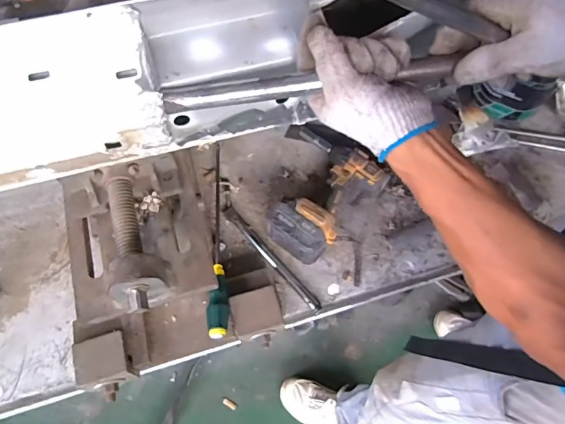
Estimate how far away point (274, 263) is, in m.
0.789
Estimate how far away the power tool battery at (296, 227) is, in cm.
78.4
